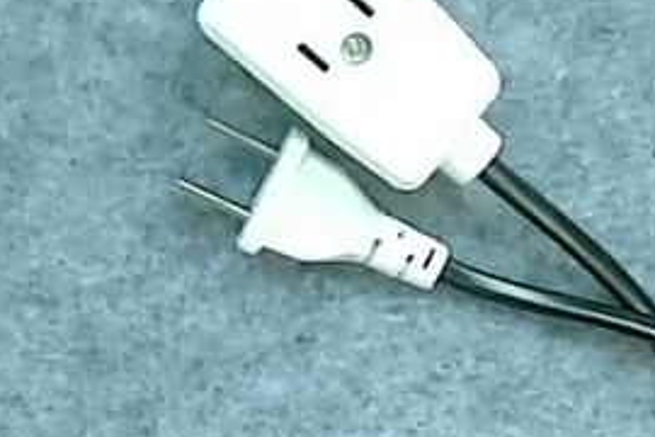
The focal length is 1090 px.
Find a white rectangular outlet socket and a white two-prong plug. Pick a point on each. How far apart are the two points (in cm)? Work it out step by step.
White rectangular outlet socket: pixel (314, 6), depth ~ 18.5 cm
White two-prong plug: pixel (314, 217), depth ~ 20.3 cm
Offset across the image ~ 3.4 cm
Depth offset = 20.3 - 18.5 = 1.8 cm
Straight-line distance = sqrt(offset across the image**2 + depth offset**2) = sqrt(3.4**2 + 1.8**2) = 3.8 cm
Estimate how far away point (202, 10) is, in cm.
18.4
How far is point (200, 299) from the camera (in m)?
0.22
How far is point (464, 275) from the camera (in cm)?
21.5
